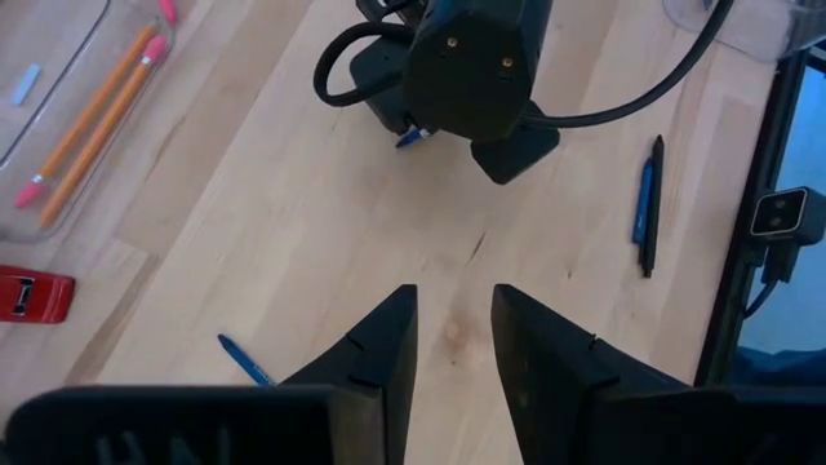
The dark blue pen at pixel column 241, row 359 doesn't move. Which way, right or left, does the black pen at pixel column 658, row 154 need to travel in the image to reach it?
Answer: Left.
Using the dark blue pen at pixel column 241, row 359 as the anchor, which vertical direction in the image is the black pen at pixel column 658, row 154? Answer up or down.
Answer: Up.
